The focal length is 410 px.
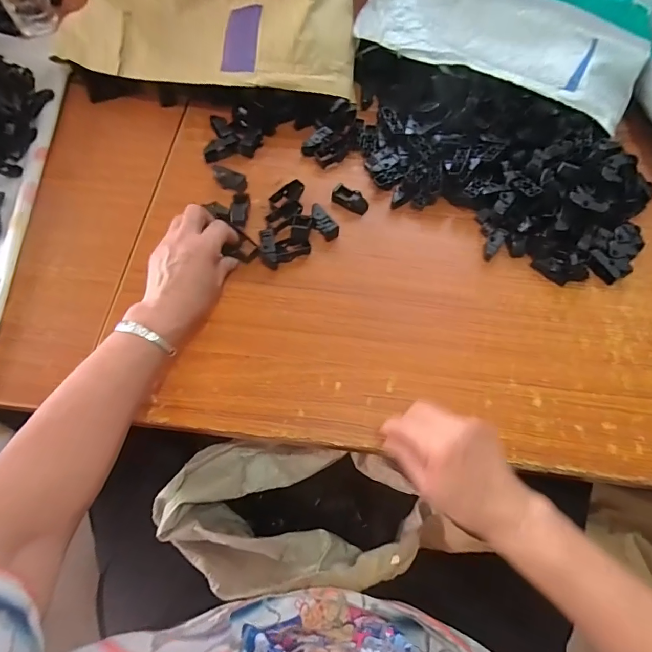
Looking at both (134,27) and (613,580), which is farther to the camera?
(134,27)

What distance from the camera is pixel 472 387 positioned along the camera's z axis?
0.450 metres

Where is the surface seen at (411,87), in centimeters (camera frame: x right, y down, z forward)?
(12.3, -34.3, 58.7)

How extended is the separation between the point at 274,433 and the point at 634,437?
0.375 meters

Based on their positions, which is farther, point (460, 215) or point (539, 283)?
point (460, 215)

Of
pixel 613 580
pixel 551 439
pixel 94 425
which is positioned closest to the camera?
pixel 613 580

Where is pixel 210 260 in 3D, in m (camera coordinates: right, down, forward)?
(-0.123, -0.070, 0.435)

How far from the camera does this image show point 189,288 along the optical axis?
1.366ft

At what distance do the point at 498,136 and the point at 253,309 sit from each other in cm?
40.6

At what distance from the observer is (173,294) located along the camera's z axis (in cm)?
41.0

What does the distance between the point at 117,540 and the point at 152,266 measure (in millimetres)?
326

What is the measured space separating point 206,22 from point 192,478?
0.611 meters

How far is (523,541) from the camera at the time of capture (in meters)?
0.316

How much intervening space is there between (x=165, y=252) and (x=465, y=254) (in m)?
0.360

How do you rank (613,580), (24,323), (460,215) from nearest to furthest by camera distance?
(613,580), (24,323), (460,215)

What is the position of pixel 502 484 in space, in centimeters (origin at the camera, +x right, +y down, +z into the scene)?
(14.3, 12.8, 33.0)

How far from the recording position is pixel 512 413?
0.435 m

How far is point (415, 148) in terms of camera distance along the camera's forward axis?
0.551m

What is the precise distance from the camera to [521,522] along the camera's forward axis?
316mm

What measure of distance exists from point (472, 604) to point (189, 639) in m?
0.367

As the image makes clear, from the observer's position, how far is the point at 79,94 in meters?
0.623

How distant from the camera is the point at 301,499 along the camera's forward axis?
619 millimetres

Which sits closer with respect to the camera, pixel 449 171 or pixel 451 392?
pixel 451 392
